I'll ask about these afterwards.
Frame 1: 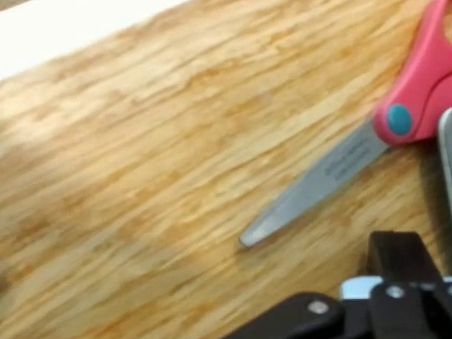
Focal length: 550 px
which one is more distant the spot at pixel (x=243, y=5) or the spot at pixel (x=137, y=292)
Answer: the spot at pixel (x=243, y=5)
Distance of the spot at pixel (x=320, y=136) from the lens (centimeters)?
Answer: 16.8 centimeters
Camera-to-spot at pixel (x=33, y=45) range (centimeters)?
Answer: 14.8 centimeters
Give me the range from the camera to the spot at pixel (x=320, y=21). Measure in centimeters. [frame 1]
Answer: 17.4 centimeters
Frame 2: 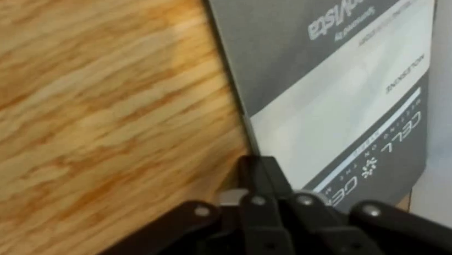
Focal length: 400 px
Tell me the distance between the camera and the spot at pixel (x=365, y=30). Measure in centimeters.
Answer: 19.8 centimeters
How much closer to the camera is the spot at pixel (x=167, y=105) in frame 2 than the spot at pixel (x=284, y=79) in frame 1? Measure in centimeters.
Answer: 3.4 centimeters
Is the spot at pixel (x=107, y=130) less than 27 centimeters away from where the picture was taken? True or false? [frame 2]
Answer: true
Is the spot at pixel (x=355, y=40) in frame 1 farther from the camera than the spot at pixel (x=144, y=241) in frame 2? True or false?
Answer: true
